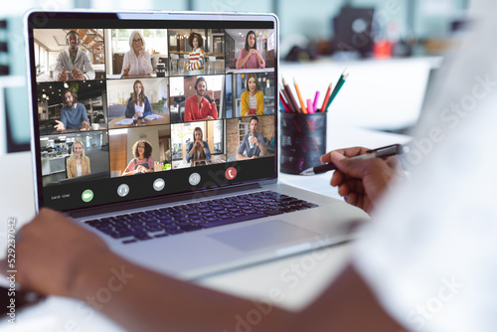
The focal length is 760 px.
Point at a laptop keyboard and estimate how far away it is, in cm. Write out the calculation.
Location: (198, 215)
Endpoints: (86, 223), (317, 205)
Size in the image = sqrt((317 - 86)**2 + (223 - 205)**2) = 232 px
Physical size ~ 27.3 cm
Depth = focal length * physical size / size in the image = 760 * 27.3 / 232 = 89.4 cm
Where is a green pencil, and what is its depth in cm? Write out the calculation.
Location: (337, 87)
Endpoints: (325, 110), (346, 69)
Size in the image = sqrt((346 - 325)**2 + (110 - 69)**2) = 46 px
Physical size ~ 7.3 cm
Depth = focal length * physical size / size in the image = 760 * 7.3 / 46 = 120.6 cm
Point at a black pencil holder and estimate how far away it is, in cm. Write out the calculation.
Location: (301, 141)
Endpoints: (292, 173), (309, 114)
Size in the image = sqrt((309 - 292)**2 + (173 - 114)**2) = 61 px
Physical size ~ 9.3 cm
Depth = focal length * physical size / size in the image = 760 * 9.3 / 61 = 115.9 cm
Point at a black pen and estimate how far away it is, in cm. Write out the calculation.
Location: (362, 157)
Endpoints: (300, 174), (407, 147)
Size in the image = sqrt((407 - 300)**2 + (174 - 147)**2) = 110 px
Physical size ~ 14.0 cm
Depth = focal length * physical size / size in the image = 760 * 14.0 / 110 = 96.7 cm
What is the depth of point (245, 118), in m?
1.042
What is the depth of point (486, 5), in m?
0.548
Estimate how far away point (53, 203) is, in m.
0.909
